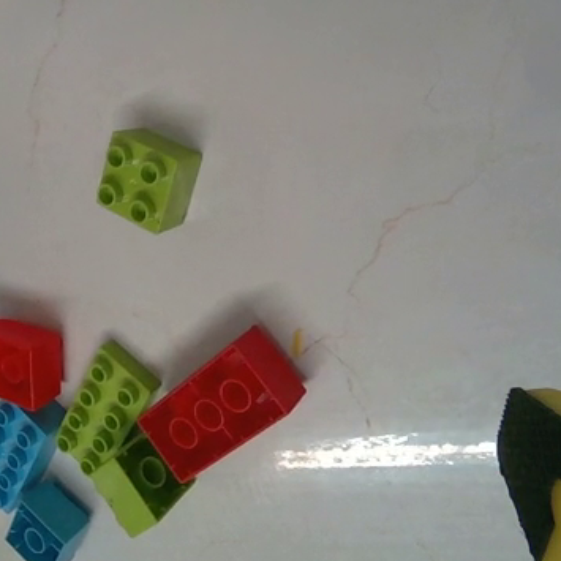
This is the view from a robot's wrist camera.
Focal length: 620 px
From what the wrist cam shows, up or down to be dead-on the blue lego at (51,520)? down
How far into the scene is the long red lego at (248,386), counting from the camera? I need it in mm. No need to be exact. 227 millimeters
Which way must you shift to be aligned with the long red lego at (248,386): left or right? right
Euclidean distance, fingertips → the smaller blue brick at (19,441)? I need it in mm. No need to be exact. 237 millimeters
In gripper-forward terms, how far away is the blue lego at (51,520) from the tips? I need it in mm. No need to be exact. 126 millimeters
